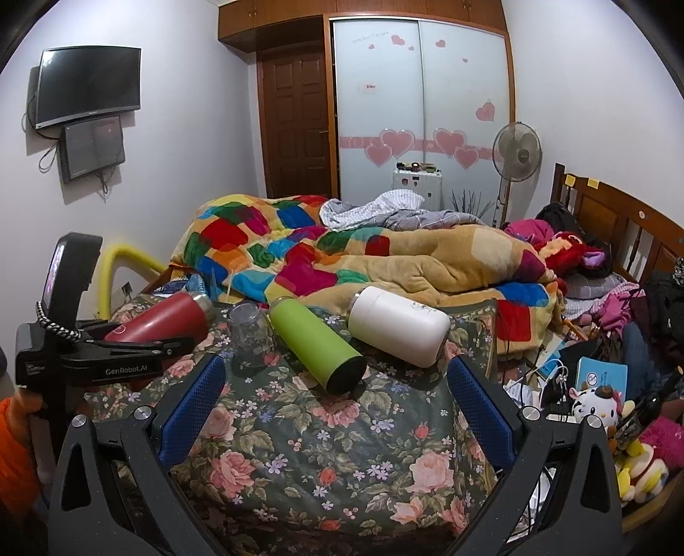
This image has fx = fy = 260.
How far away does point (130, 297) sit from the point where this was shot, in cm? 123.9
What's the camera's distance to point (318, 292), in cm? 65.4
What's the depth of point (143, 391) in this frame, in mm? 328
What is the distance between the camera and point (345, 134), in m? 1.924
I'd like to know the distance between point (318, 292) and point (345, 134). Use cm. 178.0
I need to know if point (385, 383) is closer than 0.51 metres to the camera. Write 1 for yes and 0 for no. 1
